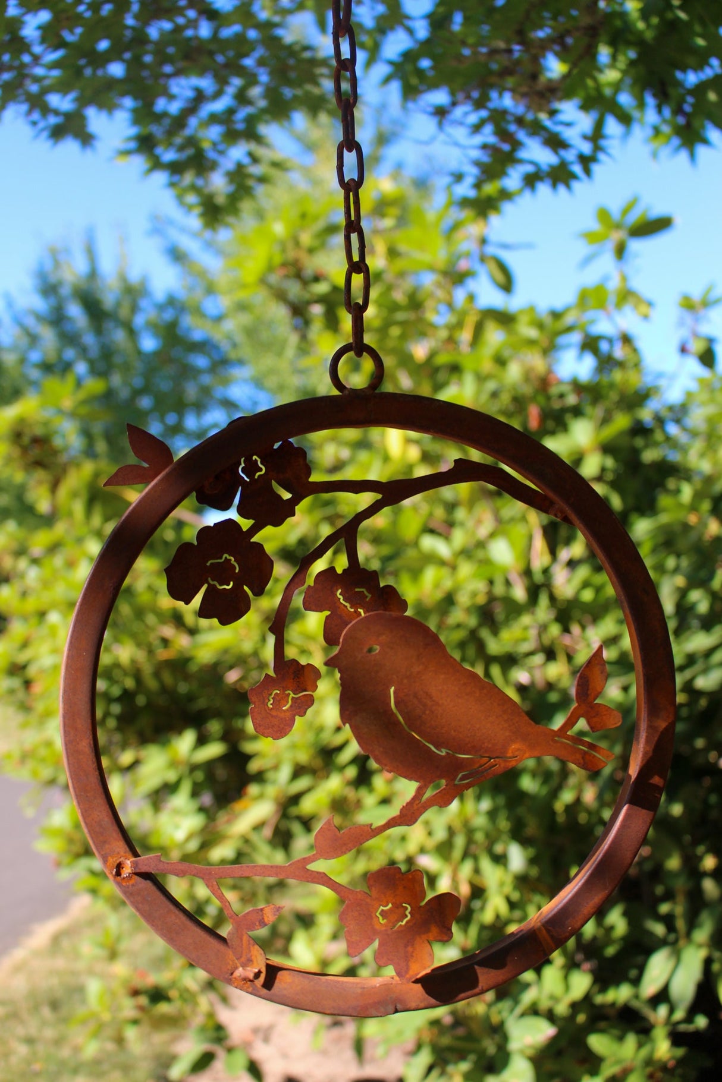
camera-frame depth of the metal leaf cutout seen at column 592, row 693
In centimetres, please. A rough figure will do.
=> 52
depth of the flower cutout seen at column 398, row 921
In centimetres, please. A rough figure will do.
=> 52
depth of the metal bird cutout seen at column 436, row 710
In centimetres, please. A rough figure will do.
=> 52
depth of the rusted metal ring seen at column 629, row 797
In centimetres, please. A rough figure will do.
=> 52
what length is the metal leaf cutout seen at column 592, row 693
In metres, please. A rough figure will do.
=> 0.04
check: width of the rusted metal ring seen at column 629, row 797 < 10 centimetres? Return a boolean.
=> false
